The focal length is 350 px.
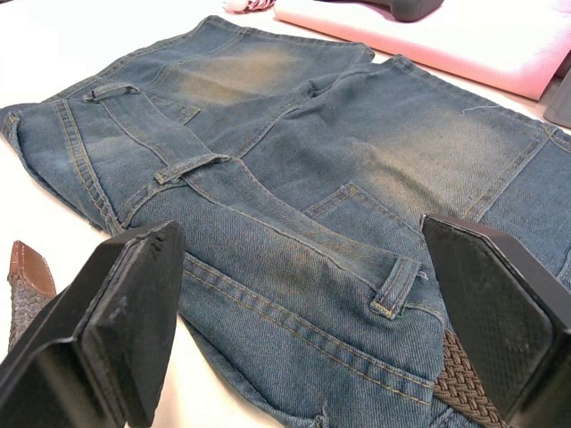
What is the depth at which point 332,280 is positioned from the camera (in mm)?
185

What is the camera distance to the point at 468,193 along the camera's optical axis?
257mm

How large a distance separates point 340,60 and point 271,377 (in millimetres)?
361

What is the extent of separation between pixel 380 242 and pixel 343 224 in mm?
27

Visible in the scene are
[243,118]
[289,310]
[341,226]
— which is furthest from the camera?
[243,118]

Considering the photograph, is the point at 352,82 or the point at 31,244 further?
the point at 352,82

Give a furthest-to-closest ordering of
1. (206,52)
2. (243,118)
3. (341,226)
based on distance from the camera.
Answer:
(206,52), (243,118), (341,226)

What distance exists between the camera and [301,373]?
0.162 m

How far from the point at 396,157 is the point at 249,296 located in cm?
17.3

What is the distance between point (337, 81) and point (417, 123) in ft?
0.314

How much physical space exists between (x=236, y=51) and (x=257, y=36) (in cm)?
5.4

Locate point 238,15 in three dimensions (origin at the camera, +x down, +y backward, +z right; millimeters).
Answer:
(-314, -561, -71)

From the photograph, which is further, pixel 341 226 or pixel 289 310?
pixel 341 226

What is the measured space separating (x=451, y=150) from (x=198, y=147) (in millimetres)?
215

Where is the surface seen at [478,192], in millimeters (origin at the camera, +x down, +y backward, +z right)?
(-13, -258, 147)

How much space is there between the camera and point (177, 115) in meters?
0.340

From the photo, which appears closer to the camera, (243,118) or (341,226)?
(341,226)

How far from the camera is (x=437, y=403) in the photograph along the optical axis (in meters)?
0.150

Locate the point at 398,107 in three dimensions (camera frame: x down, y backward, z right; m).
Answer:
(-0.100, -0.340, 0.113)

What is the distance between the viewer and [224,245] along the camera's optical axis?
0.206 metres

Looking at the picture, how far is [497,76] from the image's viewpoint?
38.2cm

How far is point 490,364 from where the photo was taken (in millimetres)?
71

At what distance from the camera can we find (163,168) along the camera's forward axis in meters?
0.260
